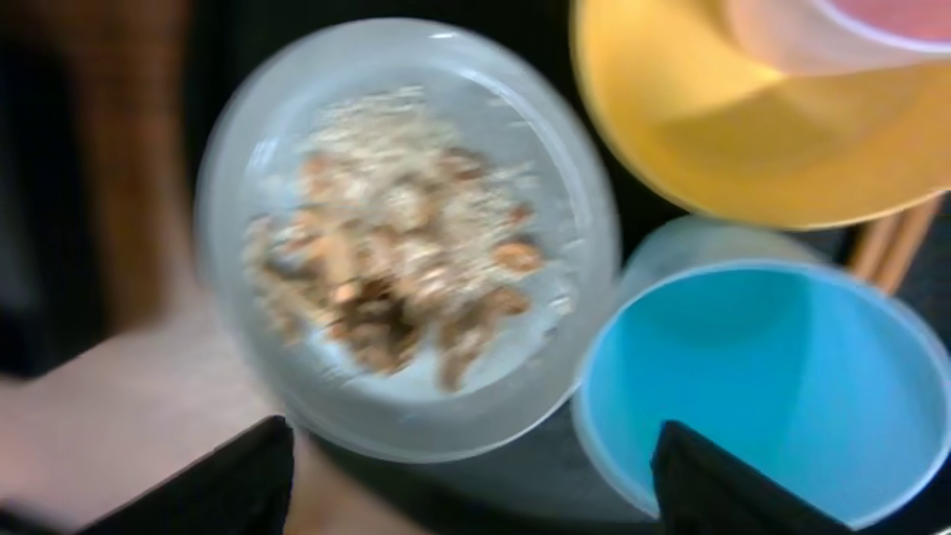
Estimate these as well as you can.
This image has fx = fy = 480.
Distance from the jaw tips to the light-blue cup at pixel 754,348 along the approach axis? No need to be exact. approx. 3 in
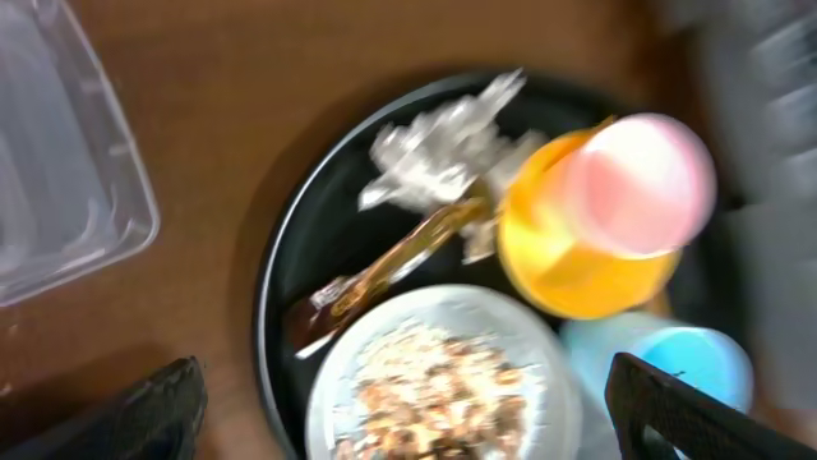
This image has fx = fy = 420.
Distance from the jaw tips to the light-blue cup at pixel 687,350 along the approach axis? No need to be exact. approx. 5 in
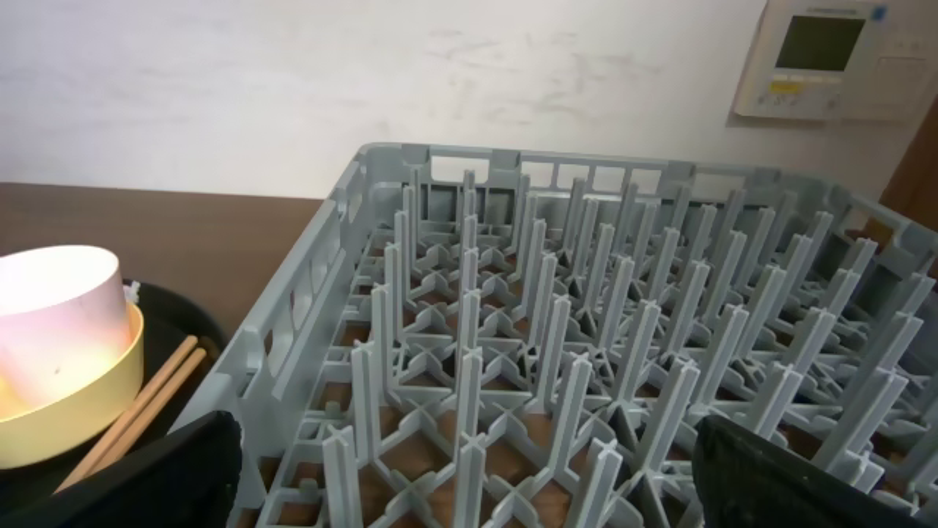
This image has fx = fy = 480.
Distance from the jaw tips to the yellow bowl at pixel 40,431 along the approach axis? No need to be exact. approx. 5 in
